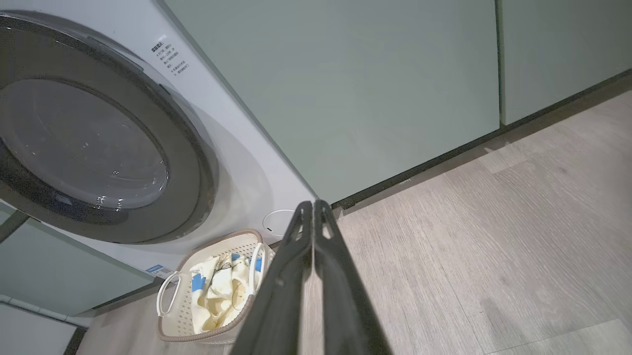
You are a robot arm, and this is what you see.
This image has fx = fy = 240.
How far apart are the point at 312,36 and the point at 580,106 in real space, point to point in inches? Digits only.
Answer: 25.1
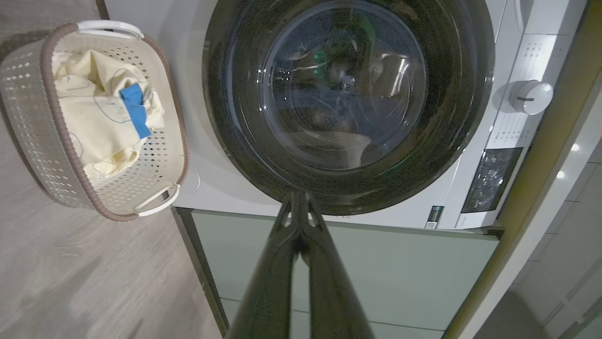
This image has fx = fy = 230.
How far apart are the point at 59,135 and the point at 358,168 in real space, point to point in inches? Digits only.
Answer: 18.1
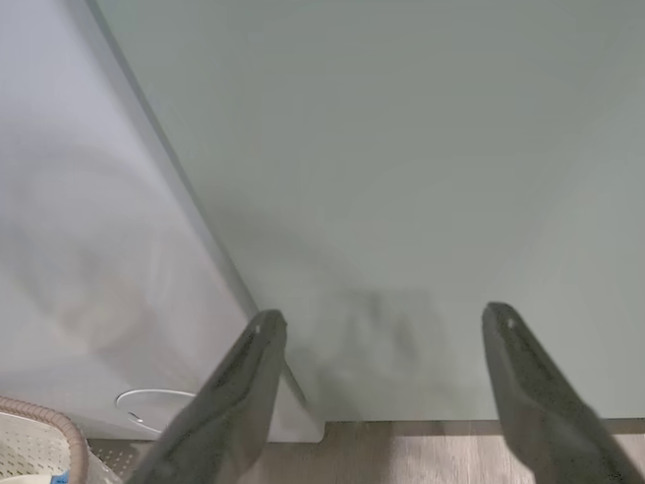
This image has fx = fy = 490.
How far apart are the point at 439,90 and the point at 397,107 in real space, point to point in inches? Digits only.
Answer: 0.6
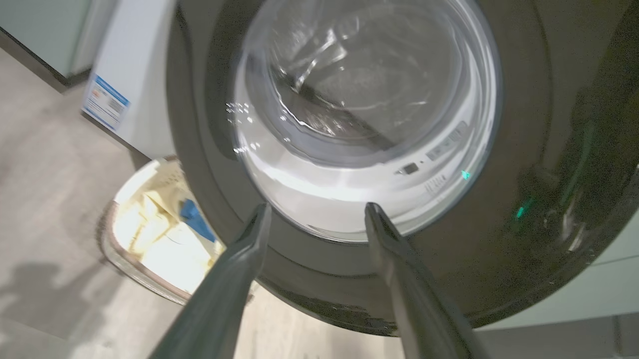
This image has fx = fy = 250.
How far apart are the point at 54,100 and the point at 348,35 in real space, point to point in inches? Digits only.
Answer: 23.2
